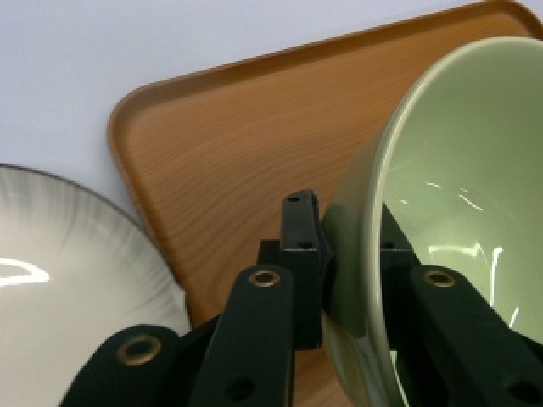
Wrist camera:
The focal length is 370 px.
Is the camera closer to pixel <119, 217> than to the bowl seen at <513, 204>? No.
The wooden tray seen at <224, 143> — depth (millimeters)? Approximately 222 mm.
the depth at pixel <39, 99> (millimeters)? Roughly 208 mm.
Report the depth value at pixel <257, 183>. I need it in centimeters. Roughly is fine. The camera is 22 cm from pixel <257, 183>.
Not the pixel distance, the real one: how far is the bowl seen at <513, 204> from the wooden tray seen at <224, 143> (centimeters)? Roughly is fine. Estimated: 15 cm.
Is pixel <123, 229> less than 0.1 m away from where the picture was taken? No.
